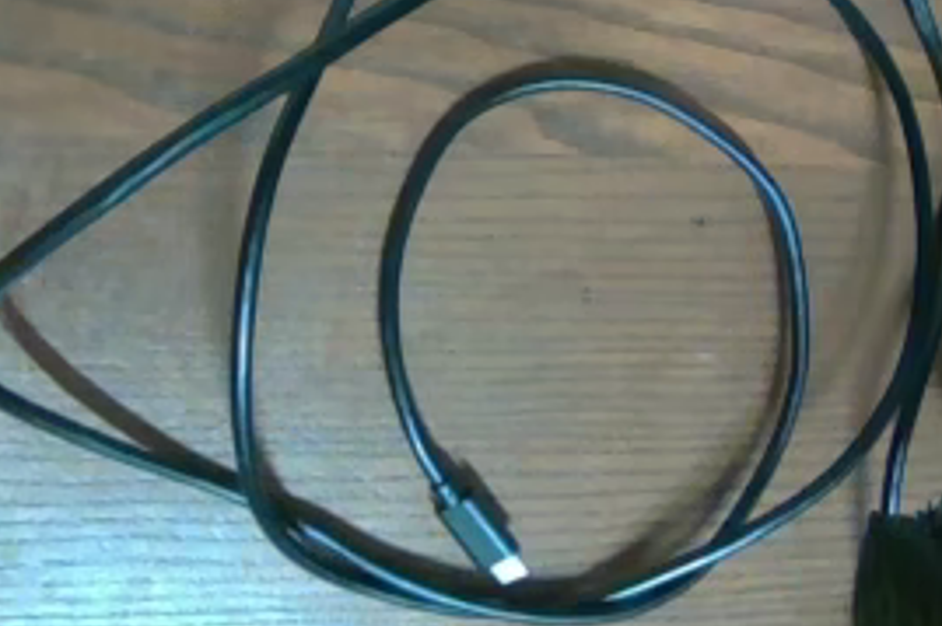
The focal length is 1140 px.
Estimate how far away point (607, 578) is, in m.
0.29
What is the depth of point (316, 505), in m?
0.27
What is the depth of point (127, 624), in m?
0.26
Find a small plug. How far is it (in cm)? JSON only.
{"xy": [467, 508], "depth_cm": 27.8}
